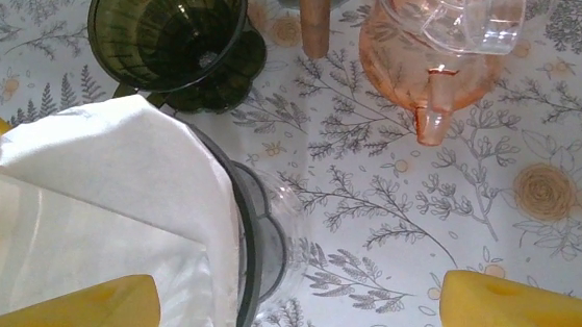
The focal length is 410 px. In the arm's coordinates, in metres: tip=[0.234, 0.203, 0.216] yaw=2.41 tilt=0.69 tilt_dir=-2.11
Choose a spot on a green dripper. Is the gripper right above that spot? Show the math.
Green dripper: pixel (172, 13)
Spot straight below the gripper: (340, 254)
Offset right in the image ~ -0.116 m
Offset up in the image ~ 0.175 m
Image right, in the arm's axes = (cos(yaw), sin(yaw)) = (cos(2.41), sin(2.41)) = (-0.744, 0.668)
Image up, in the arm's axes = (-sin(yaw), cos(yaw)) = (-0.668, -0.744)
Move = offset right * image right + offset up * image up = -0.116 * (-0.744, 0.668) + 0.175 * (-0.668, -0.744) = (-0.031, -0.208) m
Goal = tip + move = (0.234, 0.203) + (-0.031, -0.208) = (0.203, -0.005) m
Distance to move = sqrt((-0.031)**2 + (-0.208)**2) = 0.210 m
Lined up (within 0.02 m)? 0.210 >= 0.02, so no
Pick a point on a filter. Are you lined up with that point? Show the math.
Filter: pixel (94, 190)
Spot straight below the gripper: (340, 254)
Offset right in the image ~ -0.081 m
Offset up in the image ~ 0.030 m
Image right, in the arm's axes = (cos(yaw), sin(yaw)) = (cos(2.41), sin(2.41)) = (-0.744, 0.668)
Image up, in the arm's axes = (-sin(yaw), cos(yaw)) = (-0.668, -0.744)
Move = offset right * image right + offset up * image up = -0.081 * (-0.744, 0.668) + 0.030 * (-0.668, -0.744) = (0.040, -0.076) m
Goal = tip + move = (0.234, 0.203) + (0.040, -0.076) = (0.274, 0.127) m
Distance to move = sqrt(0.040**2 + (-0.076)**2) = 0.086 m
Lined up (within 0.02 m)? 0.086 >= 0.02, so no
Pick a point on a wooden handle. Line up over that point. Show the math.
Wooden handle: pixel (313, 2)
Spot straight below the gripper: (340, 254)
Offset right in the image ~ -0.006 m
Offset up in the image ~ 0.145 m
Image right, in the arm's axes = (cos(yaw), sin(yaw)) = (cos(2.41), sin(2.41)) = (-0.744, 0.668)
Image up, in the arm's axes = (-sin(yaw), cos(yaw)) = (-0.668, -0.744)
Move = offset right * image right + offset up * image up = -0.006 * (-0.744, 0.668) + 0.145 * (-0.668, -0.744) = (-0.092, -0.112) m
Goal = tip + move = (0.234, 0.203) + (-0.092, -0.112) = (0.142, 0.091) m
Distance to move = sqrt((-0.092)**2 + (-0.112)**2) = 0.145 m
Lined up already (within 0.02 m)? 0.145 >= 0.02, so no
